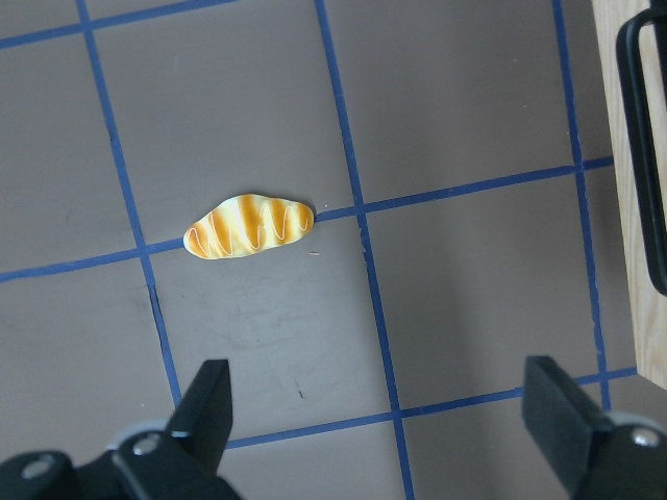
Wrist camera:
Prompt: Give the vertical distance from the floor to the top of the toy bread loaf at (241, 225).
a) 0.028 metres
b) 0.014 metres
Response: a

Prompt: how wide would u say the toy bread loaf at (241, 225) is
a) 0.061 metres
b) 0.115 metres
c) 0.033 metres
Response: a

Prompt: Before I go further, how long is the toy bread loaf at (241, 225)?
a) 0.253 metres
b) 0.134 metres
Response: b

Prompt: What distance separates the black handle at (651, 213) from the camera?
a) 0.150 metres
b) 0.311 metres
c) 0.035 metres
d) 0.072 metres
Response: b

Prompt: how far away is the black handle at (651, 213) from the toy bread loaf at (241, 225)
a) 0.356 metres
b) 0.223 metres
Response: a

